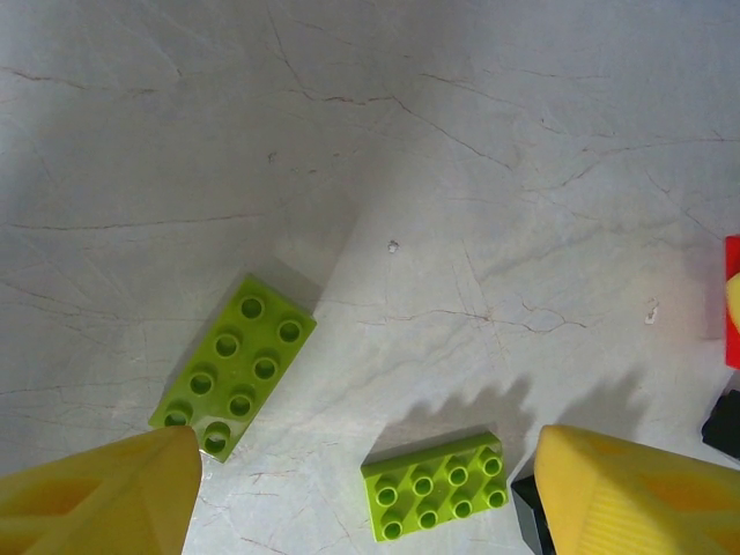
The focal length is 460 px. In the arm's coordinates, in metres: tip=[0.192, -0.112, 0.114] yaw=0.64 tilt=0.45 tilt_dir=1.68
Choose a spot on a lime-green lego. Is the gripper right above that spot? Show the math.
Lime-green lego: at (245, 353)
Spot straight below the gripper: (308, 348)
Gap right in the picture ≈ -0.025 m
Gap up in the picture ≈ 0.003 m
Picture right, in the arm's axes = (cos(yaw), sin(yaw)) = (cos(0.64), sin(0.64)) = (0.802, 0.597)
Picture up, in the arm's axes = (-sin(yaw), cos(yaw)) = (-0.597, 0.802)
Move = gap right · picture right + gap up · picture up = -0.025 · (0.802, 0.597) + 0.003 · (-0.597, 0.802) = (-0.022, -0.013) m
Target = tip + move = (0.192, -0.112) + (-0.022, -0.013) = (0.170, -0.125) m
Length of the move = √((-0.022)² + (-0.013)²) = 0.026 m
Lined up (within 0.02 m)? 0.026 ≥ 0.02, so no
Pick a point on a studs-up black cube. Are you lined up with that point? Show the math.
Studs-up black cube: at (533, 523)
Spot straight below the gripper: (308, 348)
Gap right in the picture ≈ 0.096 m
Gap up in the picture ≈ -0.082 m
Picture right, in the arm's axes = (cos(yaw), sin(yaw)) = (cos(0.64), sin(0.64)) = (0.802, 0.597)
Picture up, in the arm's axes = (-sin(yaw), cos(yaw)) = (-0.597, 0.802)
Move = gap right · picture right + gap up · picture up = 0.096 · (0.802, 0.597) + (-0.082) · (-0.597, 0.802) = (0.126, -0.008) m
Target = tip + move = (0.192, -0.112) + (0.126, -0.008) = (0.318, -0.120) m
Length of the move = √(0.126² + (-0.008)²) = 0.126 m
Lined up (within 0.02 m)? 0.126 ≥ 0.02, so no
